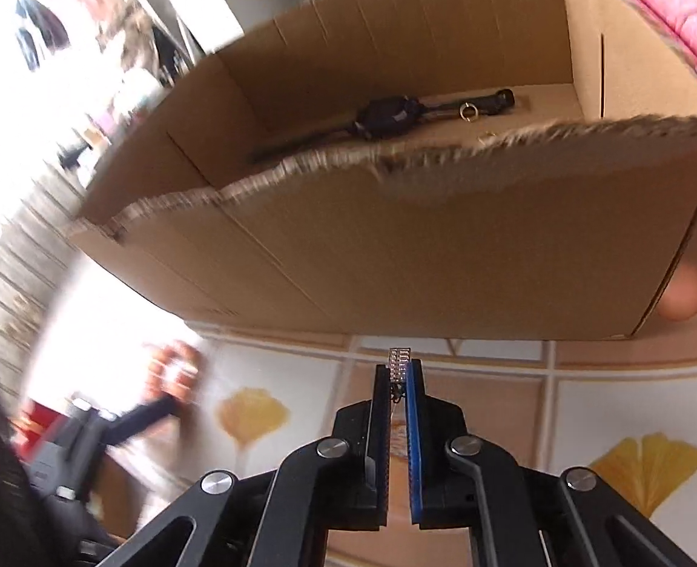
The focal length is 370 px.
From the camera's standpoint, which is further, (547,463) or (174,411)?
(174,411)

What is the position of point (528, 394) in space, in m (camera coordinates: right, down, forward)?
(0.077, 0.049, 0.144)

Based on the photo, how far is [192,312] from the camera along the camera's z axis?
9.76 inches

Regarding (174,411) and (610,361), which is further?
(174,411)

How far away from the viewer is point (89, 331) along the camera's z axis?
1.111ft

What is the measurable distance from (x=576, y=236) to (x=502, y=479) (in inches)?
2.69

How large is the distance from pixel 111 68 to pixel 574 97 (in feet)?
7.102

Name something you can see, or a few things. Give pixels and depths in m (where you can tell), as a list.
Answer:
- small ring [470, 112]
- torn-edged box [459, 248]: 0.110 m
- black watch [384, 118]: 0.270 m

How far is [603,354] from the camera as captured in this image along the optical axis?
13.5 cm

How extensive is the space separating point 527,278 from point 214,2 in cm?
184.3

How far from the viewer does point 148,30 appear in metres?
1.405

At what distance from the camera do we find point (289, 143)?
325 millimetres

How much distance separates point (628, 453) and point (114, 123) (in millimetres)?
1822

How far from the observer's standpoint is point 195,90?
0.283 meters

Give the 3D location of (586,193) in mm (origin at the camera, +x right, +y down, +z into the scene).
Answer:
(58, -22, 76)

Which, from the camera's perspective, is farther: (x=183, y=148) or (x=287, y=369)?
(x=183, y=148)

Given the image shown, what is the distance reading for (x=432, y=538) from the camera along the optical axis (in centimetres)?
12.9

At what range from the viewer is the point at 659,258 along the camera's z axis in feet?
0.276
